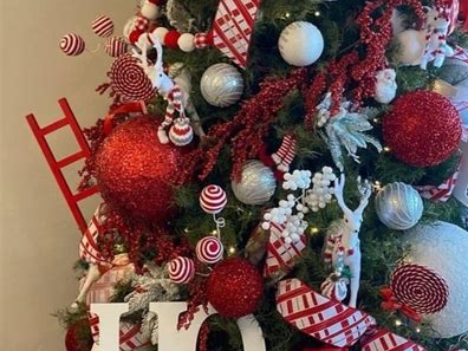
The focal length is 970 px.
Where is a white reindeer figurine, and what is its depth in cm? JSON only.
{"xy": [348, 239], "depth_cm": 185.2}
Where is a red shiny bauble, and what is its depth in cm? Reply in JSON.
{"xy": [140, 169], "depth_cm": 189.9}
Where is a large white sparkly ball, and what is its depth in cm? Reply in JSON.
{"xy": [455, 273], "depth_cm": 187.7}
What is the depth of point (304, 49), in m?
1.847
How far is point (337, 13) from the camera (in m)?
1.996
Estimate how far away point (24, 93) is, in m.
2.563
